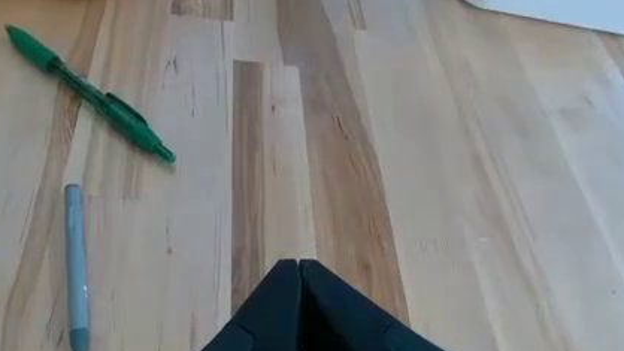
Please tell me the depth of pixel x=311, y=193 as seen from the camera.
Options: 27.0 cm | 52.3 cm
27.0 cm
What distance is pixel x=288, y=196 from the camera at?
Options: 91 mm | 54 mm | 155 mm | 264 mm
264 mm
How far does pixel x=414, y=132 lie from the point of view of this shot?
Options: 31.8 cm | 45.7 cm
31.8 cm
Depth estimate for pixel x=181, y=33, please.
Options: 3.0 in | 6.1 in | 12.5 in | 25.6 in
12.5 in
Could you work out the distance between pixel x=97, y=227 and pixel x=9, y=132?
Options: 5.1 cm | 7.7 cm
7.7 cm
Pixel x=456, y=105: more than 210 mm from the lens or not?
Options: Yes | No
Yes
